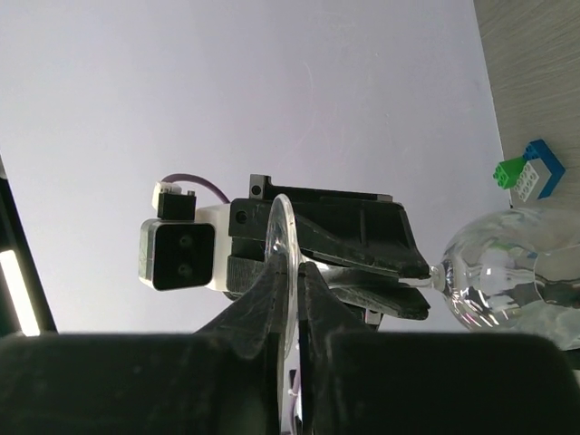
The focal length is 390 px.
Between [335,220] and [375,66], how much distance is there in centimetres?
61.9

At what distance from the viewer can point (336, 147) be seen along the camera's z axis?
764 mm

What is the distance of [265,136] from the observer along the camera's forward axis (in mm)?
764

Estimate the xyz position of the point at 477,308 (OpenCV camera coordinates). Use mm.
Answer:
(83, 41, 171)

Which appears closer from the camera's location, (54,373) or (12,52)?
(54,373)

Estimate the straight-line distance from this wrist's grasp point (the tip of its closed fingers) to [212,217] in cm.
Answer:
12.0

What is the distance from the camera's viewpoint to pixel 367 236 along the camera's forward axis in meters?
0.212

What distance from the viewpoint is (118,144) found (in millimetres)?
769

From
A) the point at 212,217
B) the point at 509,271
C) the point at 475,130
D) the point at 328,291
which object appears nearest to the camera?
the point at 328,291

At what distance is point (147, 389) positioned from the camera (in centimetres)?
3.1

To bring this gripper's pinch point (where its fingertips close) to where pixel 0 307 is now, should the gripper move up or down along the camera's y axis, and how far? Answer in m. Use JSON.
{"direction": "down", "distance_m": 0.452}

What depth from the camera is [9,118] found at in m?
0.768

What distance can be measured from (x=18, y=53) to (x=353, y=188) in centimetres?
69.5

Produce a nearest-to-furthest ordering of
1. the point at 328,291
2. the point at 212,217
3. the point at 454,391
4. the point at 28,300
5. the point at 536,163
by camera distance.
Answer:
the point at 454,391
the point at 328,291
the point at 212,217
the point at 536,163
the point at 28,300

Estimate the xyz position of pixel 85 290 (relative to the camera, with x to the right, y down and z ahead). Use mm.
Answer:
(-412, 147, 798)

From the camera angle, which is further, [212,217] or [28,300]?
[28,300]

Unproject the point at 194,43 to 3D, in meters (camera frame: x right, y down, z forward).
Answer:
(-0.182, -0.331, 0.749)

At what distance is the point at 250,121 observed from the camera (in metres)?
0.762

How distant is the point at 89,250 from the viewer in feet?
2.591

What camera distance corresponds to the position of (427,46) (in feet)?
2.438

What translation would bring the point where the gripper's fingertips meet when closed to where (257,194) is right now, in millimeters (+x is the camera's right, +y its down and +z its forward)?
(-21, -32, 95)

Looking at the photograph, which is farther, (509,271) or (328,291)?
(509,271)

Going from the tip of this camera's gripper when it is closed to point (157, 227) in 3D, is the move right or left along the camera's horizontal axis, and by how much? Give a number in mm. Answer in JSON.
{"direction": "left", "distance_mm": 81}

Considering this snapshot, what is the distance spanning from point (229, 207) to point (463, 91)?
2.210 ft

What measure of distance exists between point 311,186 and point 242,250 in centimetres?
54.6

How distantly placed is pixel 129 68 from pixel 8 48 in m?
0.232

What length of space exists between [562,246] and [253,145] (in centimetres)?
64.8
